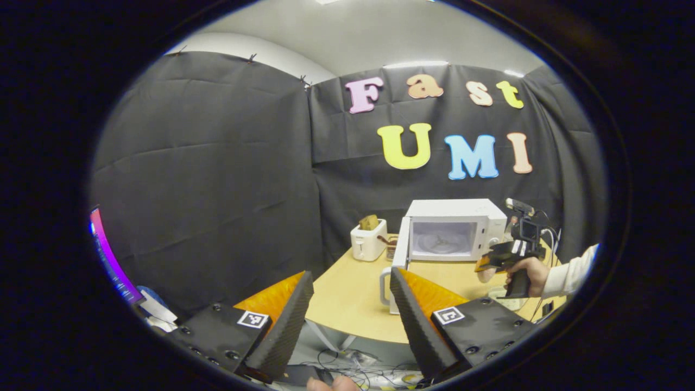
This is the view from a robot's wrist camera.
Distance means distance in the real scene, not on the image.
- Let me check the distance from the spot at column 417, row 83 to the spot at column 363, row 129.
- 61.0 centimetres
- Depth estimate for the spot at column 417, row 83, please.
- 93.8 centimetres
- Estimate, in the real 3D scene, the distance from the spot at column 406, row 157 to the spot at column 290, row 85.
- 110.5 centimetres
